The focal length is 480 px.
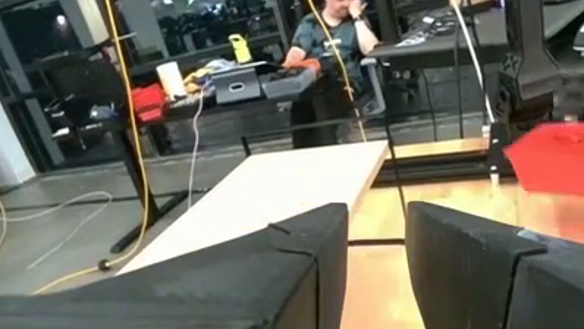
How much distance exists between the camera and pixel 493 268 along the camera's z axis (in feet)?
0.215

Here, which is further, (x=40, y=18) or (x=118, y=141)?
(x=40, y=18)

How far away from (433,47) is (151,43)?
9.278 feet

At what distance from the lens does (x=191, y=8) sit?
3.454 meters

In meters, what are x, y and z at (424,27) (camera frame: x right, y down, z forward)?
(0.403, -0.415, 1.391)

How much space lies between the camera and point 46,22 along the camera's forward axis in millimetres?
3921

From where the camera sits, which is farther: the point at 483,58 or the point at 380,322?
the point at 483,58

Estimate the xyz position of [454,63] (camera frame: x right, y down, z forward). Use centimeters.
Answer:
(43.6, -27.0, 123.0)

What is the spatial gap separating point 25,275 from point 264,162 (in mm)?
2697

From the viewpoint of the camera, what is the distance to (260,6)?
10.922ft

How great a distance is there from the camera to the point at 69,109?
120.28 inches

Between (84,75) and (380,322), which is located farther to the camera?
(84,75)

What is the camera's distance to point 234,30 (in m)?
3.442

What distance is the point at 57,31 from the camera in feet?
12.899

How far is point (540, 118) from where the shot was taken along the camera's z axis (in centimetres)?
68.3

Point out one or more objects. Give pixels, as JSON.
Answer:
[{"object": "person", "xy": [338, 21]}]

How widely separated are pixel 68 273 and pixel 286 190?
254.1 centimetres

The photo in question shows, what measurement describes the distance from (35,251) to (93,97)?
1.058 metres
